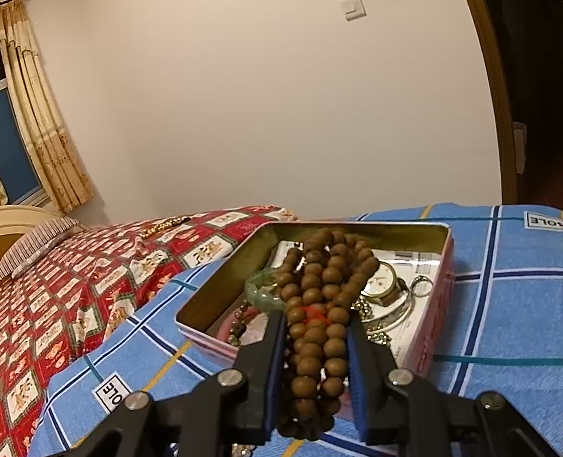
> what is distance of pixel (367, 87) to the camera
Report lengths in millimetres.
About 1132 mm
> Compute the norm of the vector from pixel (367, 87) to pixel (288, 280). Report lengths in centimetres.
About 122.2 cm
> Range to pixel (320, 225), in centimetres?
About 30.0 cm
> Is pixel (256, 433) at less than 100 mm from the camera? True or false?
True
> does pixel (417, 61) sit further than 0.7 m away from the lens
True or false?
True
